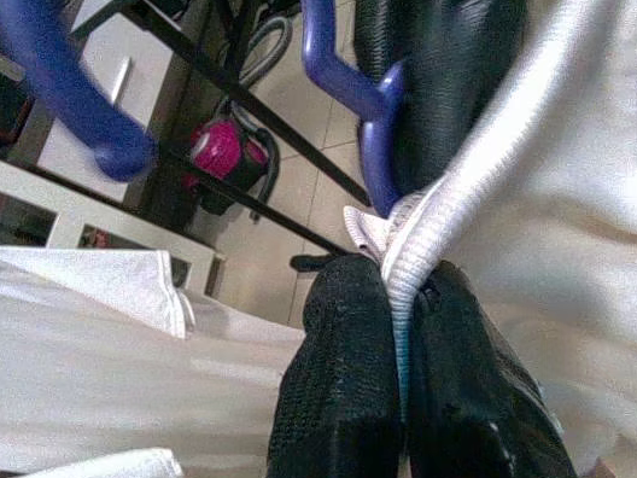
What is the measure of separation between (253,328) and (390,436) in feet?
2.229

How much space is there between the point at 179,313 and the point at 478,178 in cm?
55.7

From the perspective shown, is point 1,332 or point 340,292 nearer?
point 340,292

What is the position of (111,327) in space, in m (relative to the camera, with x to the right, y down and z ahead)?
(-0.247, 0.107, 0.602)

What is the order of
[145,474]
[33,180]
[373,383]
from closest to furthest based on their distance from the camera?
[373,383]
[145,474]
[33,180]

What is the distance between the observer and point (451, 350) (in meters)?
0.064

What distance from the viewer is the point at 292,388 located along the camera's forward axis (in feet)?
0.209

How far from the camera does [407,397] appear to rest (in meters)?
0.068

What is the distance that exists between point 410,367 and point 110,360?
647mm

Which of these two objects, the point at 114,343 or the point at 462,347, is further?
the point at 114,343

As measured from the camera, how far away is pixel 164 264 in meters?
0.602

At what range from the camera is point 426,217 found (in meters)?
0.077

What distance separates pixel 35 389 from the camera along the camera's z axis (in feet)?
2.027

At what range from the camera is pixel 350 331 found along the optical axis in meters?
0.066

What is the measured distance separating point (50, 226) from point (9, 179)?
124 millimetres

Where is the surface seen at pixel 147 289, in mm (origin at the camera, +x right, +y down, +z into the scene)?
(-196, 58, 578)

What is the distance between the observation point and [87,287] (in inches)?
21.11

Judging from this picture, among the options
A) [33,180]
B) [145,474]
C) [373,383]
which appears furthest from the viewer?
[33,180]

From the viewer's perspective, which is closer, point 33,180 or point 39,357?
point 39,357

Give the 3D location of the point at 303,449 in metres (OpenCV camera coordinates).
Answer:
(-0.002, 0.024, 0.057)

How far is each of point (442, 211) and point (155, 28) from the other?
30.47 inches

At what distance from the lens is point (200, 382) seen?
74.8cm
